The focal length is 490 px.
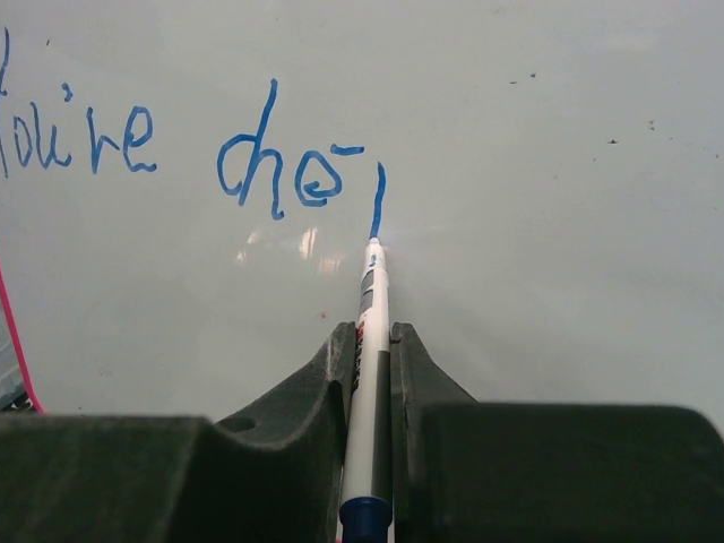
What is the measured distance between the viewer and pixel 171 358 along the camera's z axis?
0.279 meters

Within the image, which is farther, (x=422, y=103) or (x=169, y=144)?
(x=169, y=144)

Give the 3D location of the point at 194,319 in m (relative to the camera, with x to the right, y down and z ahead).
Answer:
(-0.087, 0.025, 0.262)

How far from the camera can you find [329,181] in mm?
203

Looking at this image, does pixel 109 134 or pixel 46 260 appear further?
pixel 46 260

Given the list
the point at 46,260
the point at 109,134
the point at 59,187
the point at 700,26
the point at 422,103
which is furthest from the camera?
the point at 46,260

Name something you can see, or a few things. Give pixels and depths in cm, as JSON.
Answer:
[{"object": "pen", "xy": [373, 289], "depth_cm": 16.4}]

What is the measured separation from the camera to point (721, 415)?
0.541ft

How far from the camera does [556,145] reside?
16.0 centimetres

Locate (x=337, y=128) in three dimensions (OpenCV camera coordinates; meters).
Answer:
(-0.009, -0.056, 0.194)

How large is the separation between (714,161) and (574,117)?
4.4 cm

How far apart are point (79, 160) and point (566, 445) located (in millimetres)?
286

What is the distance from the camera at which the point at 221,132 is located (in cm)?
21.8

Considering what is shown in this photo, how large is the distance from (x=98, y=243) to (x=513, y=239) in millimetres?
220

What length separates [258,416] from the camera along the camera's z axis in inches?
3.08

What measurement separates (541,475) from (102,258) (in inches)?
11.47

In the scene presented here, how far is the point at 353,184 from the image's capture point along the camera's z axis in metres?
0.199

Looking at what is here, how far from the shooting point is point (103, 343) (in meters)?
0.300
